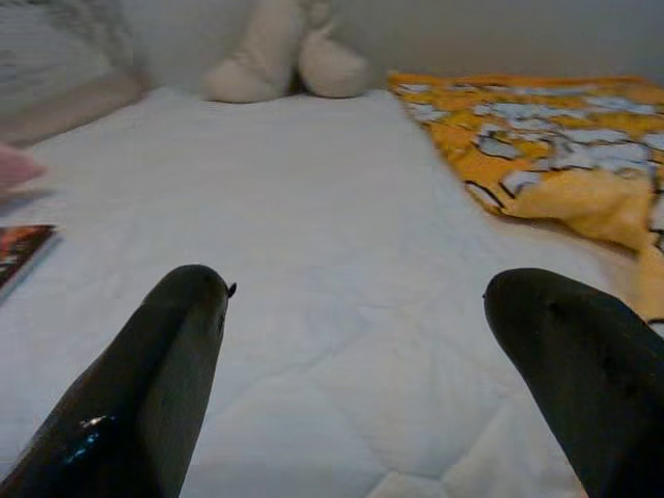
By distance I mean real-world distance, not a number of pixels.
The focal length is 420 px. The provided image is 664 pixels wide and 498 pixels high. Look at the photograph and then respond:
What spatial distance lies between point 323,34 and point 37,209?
2.961 ft

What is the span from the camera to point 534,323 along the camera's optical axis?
85 millimetres

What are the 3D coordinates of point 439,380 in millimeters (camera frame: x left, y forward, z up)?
(-83, 320, -100)

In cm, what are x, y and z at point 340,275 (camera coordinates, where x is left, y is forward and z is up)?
(-1.2, 43.0, -2.8)

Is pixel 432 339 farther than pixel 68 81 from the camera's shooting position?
No

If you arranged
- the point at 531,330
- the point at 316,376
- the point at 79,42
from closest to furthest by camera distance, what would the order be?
the point at 531,330 < the point at 316,376 < the point at 79,42

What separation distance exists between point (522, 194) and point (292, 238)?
281mm

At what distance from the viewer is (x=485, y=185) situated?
1.930 ft

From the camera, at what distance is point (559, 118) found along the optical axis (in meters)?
0.922

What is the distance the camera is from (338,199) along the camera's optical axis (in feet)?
1.963

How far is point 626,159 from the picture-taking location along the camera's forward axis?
0.675 meters

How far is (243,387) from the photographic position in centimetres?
31.9

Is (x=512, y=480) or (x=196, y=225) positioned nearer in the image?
(x=512, y=480)

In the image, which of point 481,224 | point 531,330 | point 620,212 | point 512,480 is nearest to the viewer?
point 531,330

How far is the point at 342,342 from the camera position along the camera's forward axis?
35.1 cm

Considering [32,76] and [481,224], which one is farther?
[32,76]

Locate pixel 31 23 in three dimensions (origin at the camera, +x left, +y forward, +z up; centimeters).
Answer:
(68.2, 97.6, 51.7)

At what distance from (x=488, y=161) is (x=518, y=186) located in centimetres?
11.7

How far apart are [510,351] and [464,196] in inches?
20.55

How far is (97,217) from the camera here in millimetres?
564

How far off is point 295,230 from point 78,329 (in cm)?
24.9

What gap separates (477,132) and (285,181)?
0.383 metres

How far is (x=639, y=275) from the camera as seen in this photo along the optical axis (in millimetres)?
375
